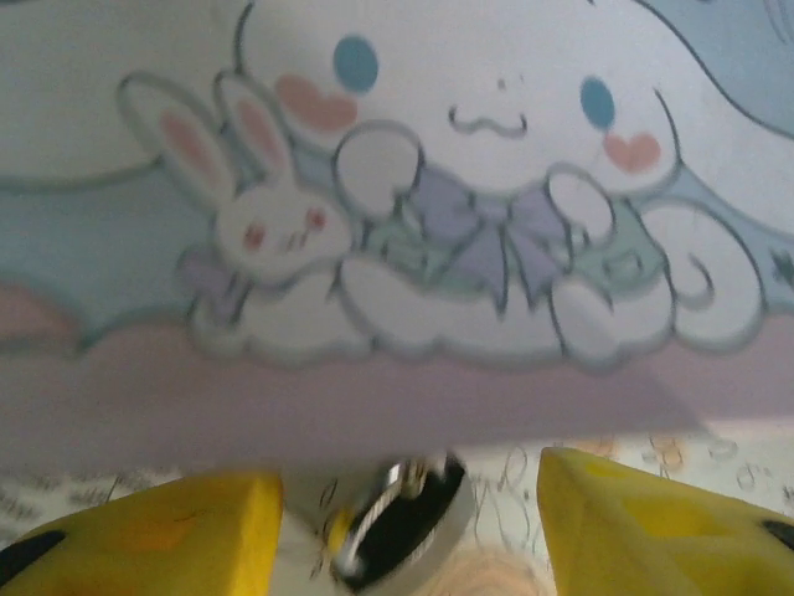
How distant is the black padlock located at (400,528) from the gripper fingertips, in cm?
1.0 cm

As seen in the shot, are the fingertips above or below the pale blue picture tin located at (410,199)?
below

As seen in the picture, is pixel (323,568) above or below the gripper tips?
below

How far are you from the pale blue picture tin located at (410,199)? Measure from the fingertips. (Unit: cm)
6.0 cm

